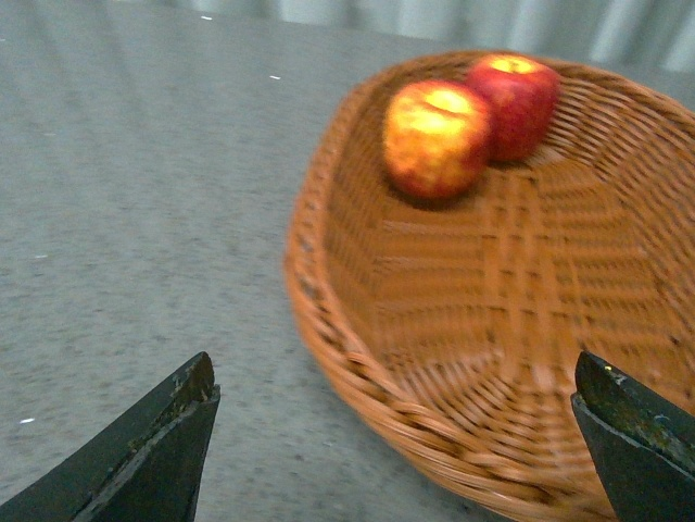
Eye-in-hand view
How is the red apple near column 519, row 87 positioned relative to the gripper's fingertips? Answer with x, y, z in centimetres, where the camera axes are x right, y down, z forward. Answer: 10.5, -14.0, 18.3
